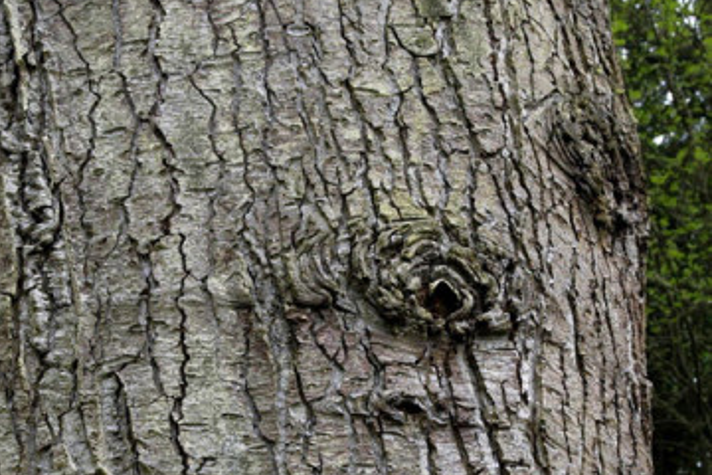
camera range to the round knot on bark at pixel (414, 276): 1.54 m
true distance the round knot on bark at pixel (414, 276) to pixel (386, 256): 0.03 m
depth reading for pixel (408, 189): 1.57 m
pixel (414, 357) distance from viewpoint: 1.54 m
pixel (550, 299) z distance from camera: 1.61 m
